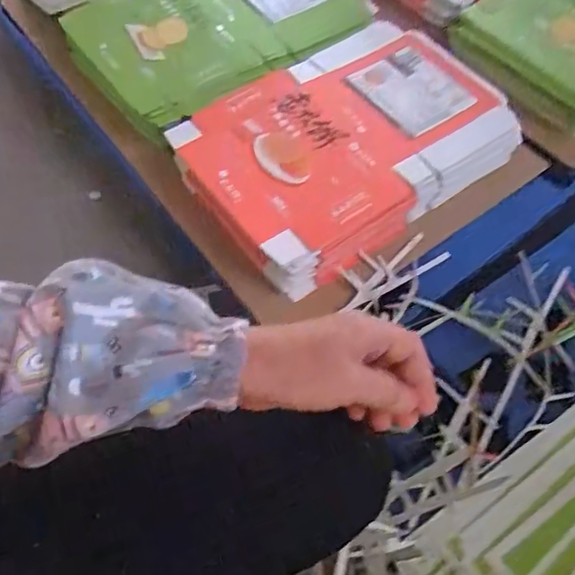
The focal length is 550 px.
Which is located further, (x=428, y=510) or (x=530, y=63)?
(x=530, y=63)

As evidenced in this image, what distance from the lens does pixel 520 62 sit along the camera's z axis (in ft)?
3.085

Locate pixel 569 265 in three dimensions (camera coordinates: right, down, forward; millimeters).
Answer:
(412, -32, 798)

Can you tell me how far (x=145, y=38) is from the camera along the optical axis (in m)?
0.915

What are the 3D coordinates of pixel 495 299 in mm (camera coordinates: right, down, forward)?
(282, 17, 739)

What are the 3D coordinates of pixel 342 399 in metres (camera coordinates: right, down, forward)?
(0.031, 0.064, 0.310)

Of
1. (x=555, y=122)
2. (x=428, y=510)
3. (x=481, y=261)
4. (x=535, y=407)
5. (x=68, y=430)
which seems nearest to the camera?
(x=68, y=430)

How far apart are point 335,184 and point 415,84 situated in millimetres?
250

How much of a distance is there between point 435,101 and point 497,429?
0.487 m

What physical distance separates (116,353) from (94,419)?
0.118ft

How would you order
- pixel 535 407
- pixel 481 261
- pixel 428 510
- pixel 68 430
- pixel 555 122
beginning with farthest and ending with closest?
pixel 555 122 → pixel 481 261 → pixel 535 407 → pixel 428 510 → pixel 68 430

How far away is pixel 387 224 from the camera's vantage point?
76.5 centimetres

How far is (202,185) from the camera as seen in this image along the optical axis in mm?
847

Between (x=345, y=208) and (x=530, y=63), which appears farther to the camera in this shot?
(x=530, y=63)

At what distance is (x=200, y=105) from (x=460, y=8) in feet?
1.722

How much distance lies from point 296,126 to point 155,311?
0.550 metres

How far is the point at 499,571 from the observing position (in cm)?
46.8

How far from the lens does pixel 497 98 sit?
33.17 inches

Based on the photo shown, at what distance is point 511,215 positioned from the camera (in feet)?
2.728

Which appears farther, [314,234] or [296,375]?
[314,234]

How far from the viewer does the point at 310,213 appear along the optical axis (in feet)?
2.371

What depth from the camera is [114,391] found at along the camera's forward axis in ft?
0.944

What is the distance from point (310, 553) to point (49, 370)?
0.793ft
